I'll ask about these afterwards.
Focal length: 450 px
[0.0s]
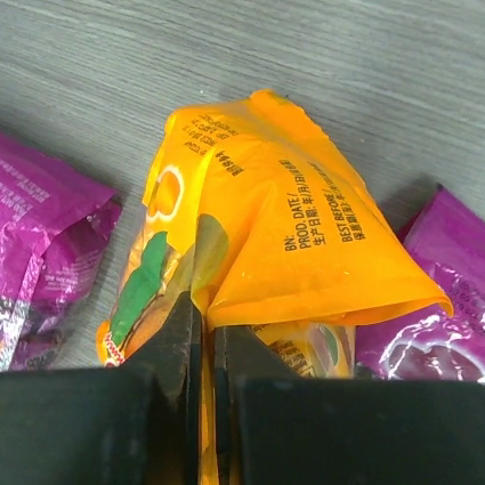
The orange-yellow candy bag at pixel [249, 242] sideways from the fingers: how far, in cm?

1.1 centimeters to the right

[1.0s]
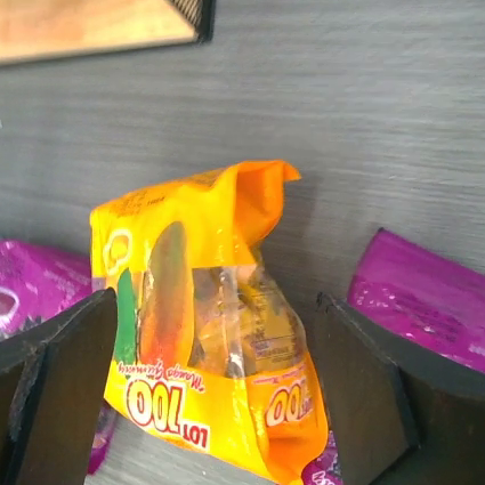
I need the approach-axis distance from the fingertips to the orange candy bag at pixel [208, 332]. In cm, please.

2.5 centimeters

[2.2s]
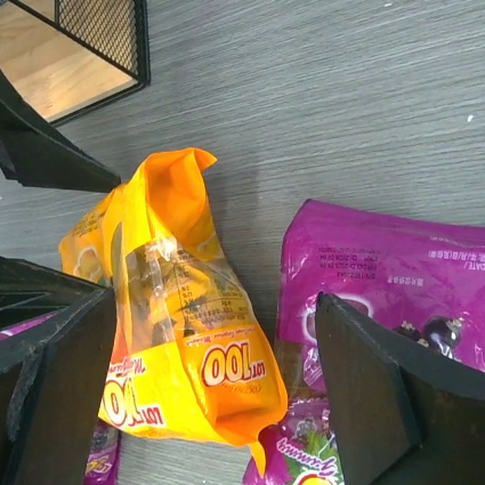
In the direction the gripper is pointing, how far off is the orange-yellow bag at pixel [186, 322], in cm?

3.1 centimeters

